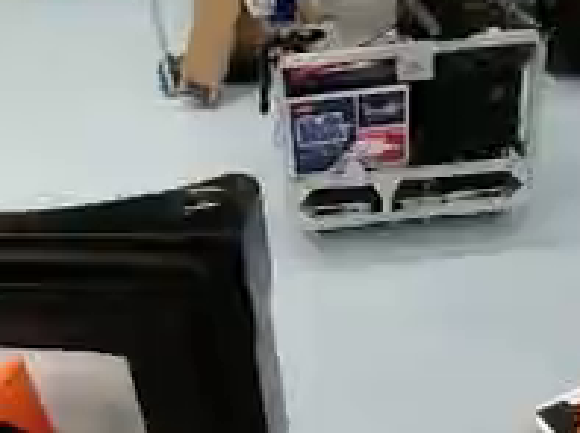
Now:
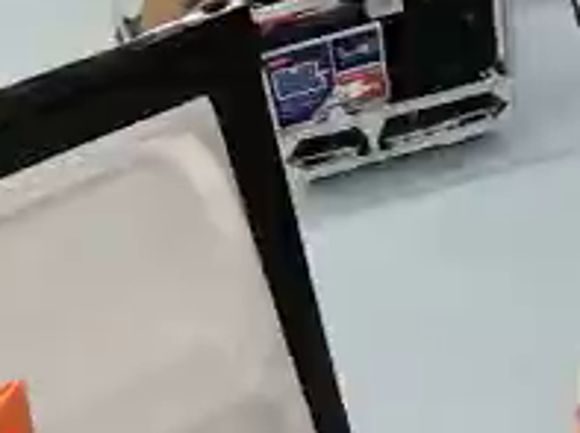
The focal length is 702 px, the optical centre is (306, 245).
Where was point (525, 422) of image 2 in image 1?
out of view
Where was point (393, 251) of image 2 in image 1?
[388, 311]
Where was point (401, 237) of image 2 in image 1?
[399, 298]
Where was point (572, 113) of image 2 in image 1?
out of view
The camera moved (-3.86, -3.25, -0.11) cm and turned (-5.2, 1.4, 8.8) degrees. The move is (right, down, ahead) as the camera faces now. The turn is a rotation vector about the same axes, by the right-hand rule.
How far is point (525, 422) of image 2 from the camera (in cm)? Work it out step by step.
In image 1: out of view, so can't triangulate
Estimated depth ≈ 109.7 cm
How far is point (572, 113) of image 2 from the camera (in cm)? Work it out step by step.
In image 1: out of view, so can't triangulate
Estimated depth ≈ 171.6 cm
